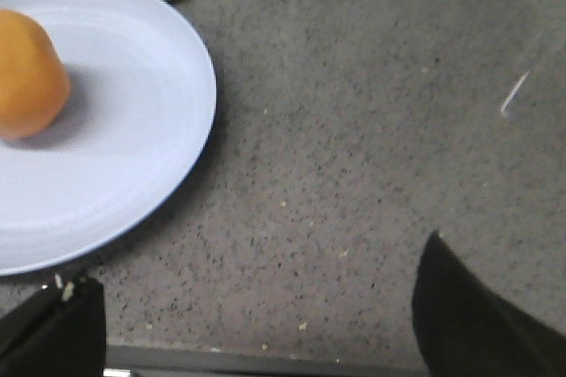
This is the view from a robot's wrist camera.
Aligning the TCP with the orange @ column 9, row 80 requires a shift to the left.
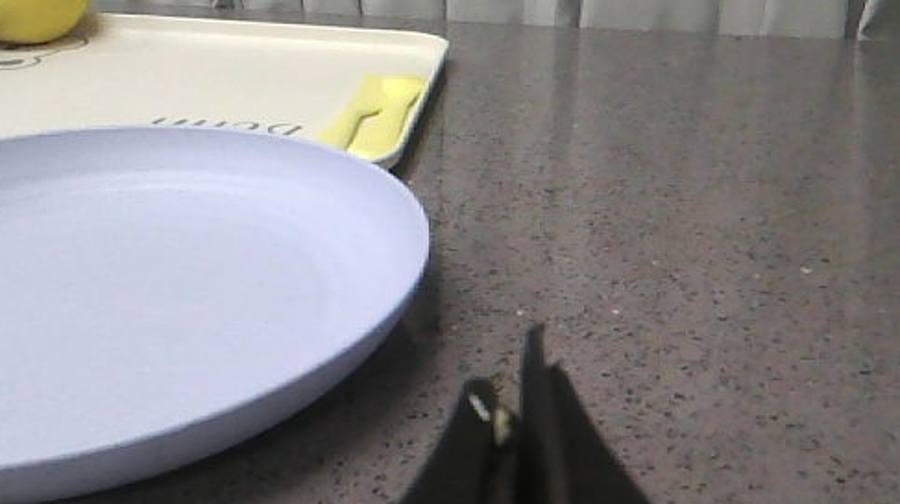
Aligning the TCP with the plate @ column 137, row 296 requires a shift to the left.
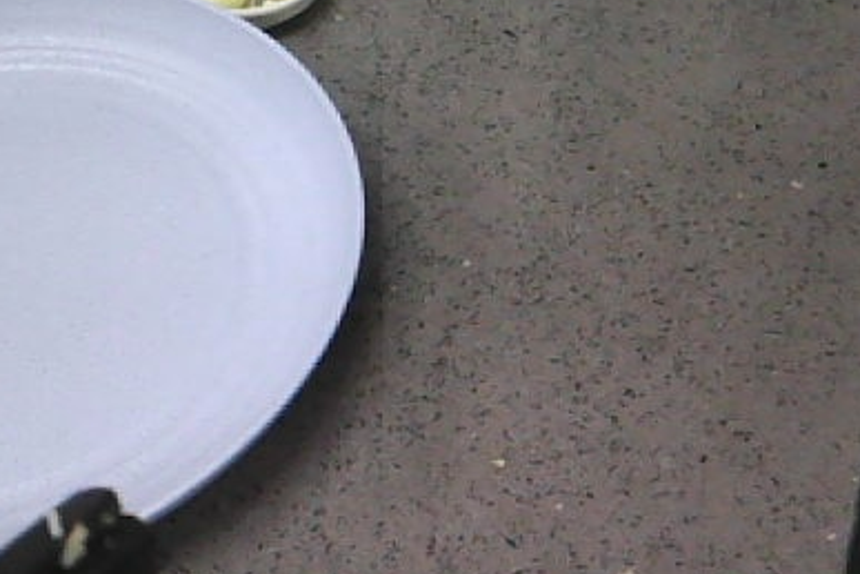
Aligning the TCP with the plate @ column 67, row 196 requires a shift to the left.
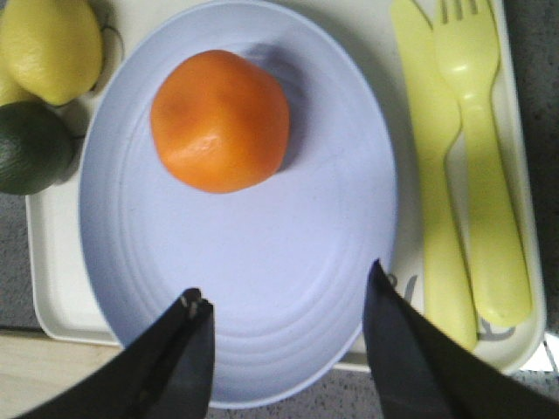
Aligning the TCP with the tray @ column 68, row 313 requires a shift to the left.
